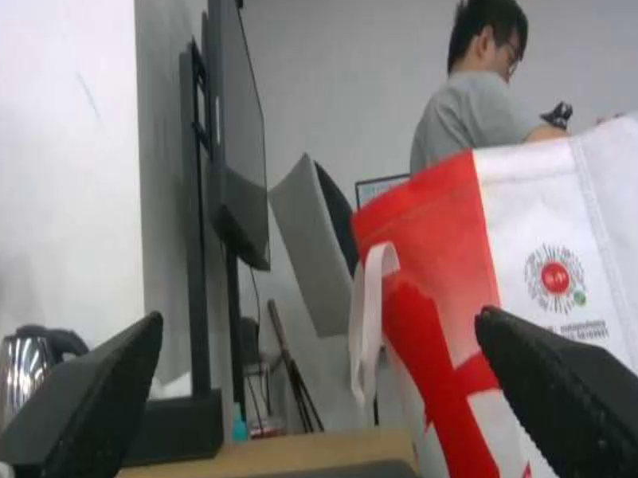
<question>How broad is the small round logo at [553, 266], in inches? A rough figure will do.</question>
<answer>About 2in, judging by the image.</answer>
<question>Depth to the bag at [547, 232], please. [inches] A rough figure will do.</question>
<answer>Looks like 14in.</answer>
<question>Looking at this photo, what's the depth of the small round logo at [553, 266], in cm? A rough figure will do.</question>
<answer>I'd estimate 34cm.</answer>
